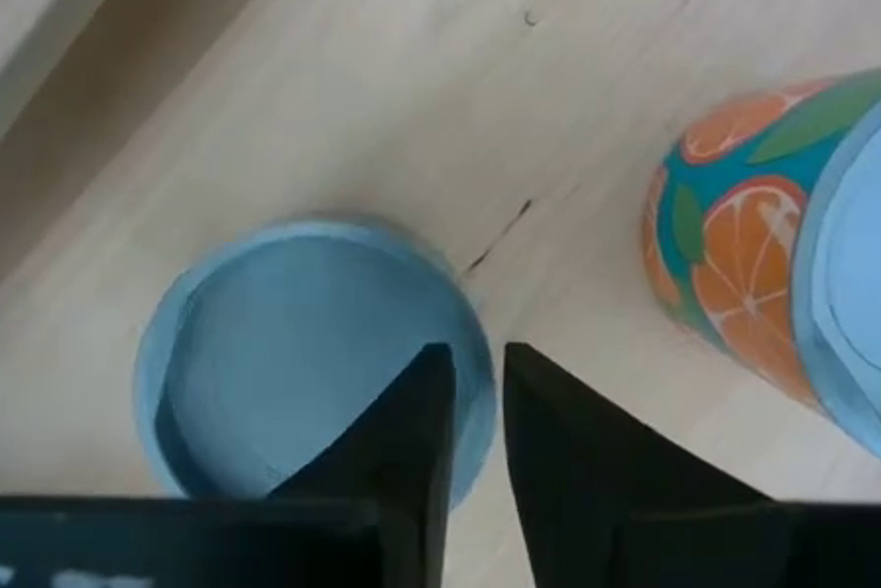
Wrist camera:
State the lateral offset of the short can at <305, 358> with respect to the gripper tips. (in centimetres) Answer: Roughly 3.2cm left.
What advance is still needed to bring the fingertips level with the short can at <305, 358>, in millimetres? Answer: That'd be 17mm.
